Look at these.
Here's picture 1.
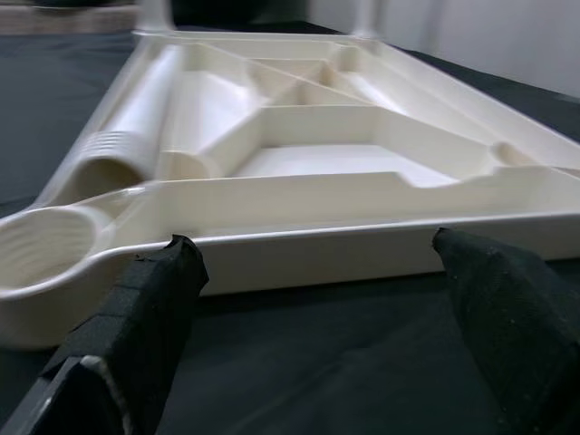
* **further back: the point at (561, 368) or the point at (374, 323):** point at (374, 323)
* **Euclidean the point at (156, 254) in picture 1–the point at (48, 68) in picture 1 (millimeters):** 522
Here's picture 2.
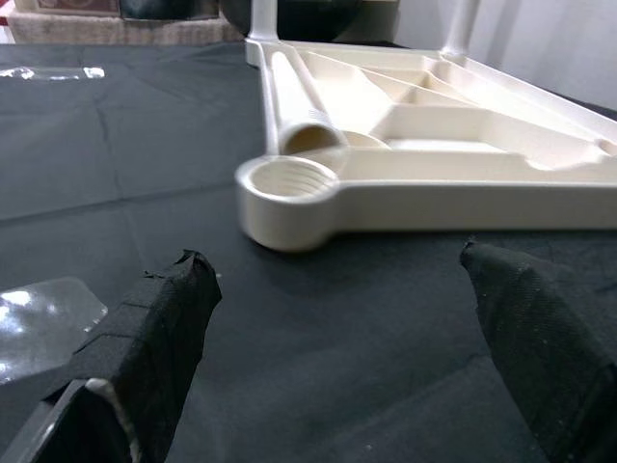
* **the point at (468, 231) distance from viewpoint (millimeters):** 251
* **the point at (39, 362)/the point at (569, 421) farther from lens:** point at (39, 362)
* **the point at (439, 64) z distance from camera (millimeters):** 589
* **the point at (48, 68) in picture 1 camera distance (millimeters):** 475
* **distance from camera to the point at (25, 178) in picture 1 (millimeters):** 248
